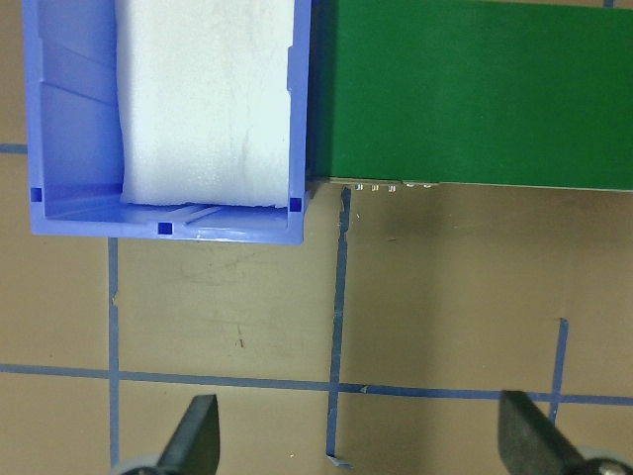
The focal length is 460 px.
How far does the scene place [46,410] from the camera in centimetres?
50.6

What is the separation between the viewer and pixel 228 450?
0.509 metres

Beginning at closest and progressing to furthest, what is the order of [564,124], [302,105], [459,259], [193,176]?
[302,105] → [564,124] → [193,176] → [459,259]

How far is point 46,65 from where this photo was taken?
0.329 metres

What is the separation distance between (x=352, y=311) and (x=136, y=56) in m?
0.322

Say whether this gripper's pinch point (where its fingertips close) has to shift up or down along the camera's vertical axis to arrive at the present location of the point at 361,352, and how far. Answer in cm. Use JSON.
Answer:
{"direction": "down", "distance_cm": 6.4}

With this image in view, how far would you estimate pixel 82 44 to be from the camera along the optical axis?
37.2 cm

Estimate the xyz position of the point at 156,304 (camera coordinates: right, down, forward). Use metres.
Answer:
(-0.172, 0.069, 0.487)

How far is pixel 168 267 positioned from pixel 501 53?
373 mm

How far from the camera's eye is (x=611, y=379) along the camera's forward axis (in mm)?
492

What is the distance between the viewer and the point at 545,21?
1.221 feet

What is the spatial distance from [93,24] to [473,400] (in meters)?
0.517

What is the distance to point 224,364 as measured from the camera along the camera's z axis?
0.495m

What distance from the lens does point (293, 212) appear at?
1.085ft

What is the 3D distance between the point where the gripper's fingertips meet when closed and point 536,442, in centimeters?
6.1

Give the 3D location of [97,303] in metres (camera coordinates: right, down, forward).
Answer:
(-0.236, 0.068, 0.488)

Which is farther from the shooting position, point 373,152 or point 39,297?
point 39,297

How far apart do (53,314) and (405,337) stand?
37.6 centimetres

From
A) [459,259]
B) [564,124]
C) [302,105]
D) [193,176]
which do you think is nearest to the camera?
[302,105]

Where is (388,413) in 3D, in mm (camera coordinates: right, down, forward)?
(75, 190, 500)

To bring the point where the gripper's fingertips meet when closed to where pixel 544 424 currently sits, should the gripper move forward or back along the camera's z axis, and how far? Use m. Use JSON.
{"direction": "back", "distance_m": 0.040}

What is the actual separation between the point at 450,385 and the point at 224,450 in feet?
0.852

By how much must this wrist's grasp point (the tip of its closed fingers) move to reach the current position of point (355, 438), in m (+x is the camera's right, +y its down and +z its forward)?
(0.028, 0.162, 0.345)

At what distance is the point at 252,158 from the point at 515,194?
26.6 cm

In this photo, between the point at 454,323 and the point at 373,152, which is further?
the point at 454,323

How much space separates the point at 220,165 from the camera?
432mm
